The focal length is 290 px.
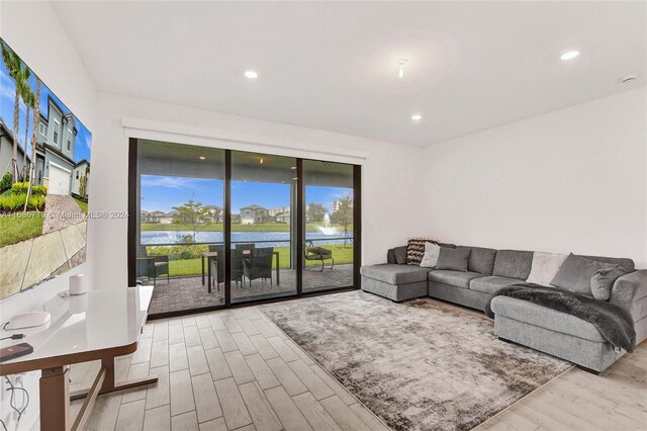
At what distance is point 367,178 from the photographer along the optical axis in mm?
5332

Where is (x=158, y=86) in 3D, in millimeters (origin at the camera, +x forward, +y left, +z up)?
(3285, 1878, 1465)

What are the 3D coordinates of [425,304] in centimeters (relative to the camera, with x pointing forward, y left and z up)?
(441, -155, -135)

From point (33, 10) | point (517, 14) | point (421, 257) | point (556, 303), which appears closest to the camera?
point (33, 10)

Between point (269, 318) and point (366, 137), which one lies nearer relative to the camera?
point (269, 318)

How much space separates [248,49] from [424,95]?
2.12m

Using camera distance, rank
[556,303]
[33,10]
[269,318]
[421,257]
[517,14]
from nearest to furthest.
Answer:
1. [33,10]
2. [517,14]
3. [556,303]
4. [269,318]
5. [421,257]

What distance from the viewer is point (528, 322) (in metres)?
2.86

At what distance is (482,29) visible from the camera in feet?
7.54

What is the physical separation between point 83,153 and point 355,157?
3.78 m

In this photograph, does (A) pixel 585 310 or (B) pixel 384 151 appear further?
(B) pixel 384 151

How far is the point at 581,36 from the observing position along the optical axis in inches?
93.4

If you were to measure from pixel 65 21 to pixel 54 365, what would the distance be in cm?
253

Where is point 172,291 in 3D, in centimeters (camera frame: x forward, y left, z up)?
(395, 207, -104)

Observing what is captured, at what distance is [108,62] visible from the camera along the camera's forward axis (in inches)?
110

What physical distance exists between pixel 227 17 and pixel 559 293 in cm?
381

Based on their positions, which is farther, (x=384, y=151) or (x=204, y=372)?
(x=384, y=151)

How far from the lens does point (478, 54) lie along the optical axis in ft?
8.63

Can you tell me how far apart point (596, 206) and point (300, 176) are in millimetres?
4003

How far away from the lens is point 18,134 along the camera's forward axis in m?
1.50

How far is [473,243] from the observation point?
5.02 metres

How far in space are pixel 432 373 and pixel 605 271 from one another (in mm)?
2082

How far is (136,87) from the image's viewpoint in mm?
3309
